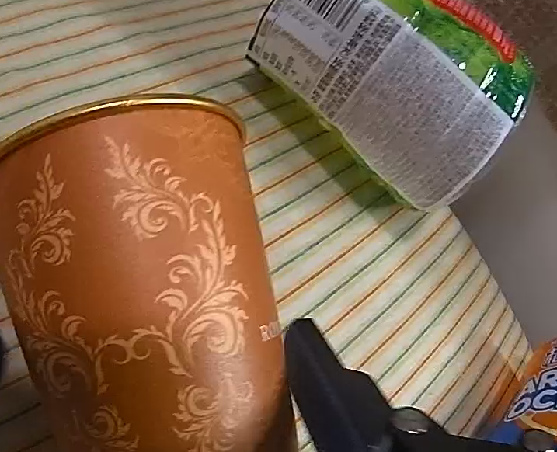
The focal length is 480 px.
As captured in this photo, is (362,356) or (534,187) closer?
(362,356)

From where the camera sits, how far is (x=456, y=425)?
18.5cm

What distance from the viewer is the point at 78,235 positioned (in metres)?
0.081

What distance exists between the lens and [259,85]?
0.204 meters

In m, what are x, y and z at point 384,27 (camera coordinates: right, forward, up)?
(0.039, 0.151, 0.065)

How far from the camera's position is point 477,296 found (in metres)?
0.221

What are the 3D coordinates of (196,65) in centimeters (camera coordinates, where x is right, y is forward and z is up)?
(-3.3, 19.3, 6.8)

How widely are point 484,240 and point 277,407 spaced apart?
0.217 m

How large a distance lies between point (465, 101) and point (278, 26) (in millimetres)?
71

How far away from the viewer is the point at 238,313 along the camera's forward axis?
0.298 feet

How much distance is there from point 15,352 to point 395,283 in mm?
146

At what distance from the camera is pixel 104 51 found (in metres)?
0.174

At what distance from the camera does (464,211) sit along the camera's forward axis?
27.3 cm

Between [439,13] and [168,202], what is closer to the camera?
[168,202]

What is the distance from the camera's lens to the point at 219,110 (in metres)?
0.103

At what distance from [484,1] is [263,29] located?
0.127 meters

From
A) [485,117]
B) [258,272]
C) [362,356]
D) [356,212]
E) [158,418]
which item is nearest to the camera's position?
[158,418]

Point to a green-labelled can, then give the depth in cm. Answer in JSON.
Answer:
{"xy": [393, 64], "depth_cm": 15.4}
